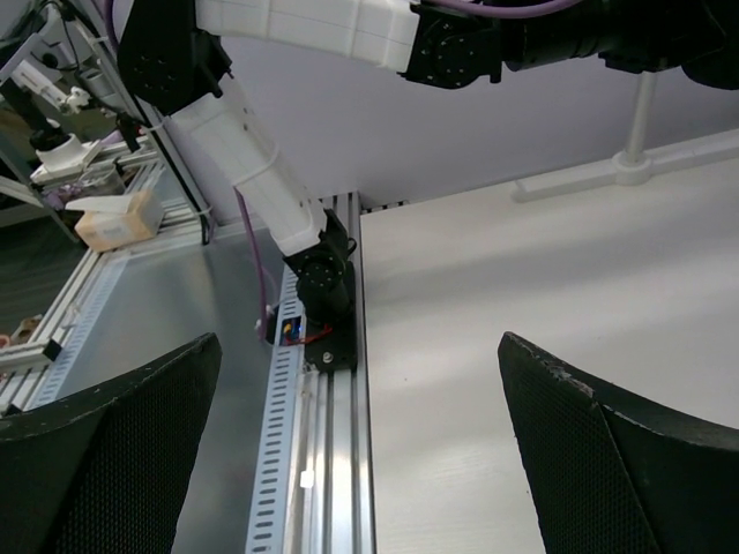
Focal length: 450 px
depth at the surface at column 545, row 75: 0.727 m
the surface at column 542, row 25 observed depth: 0.361 m
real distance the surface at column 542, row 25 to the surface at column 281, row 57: 0.452 m
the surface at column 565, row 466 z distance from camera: 0.102 m
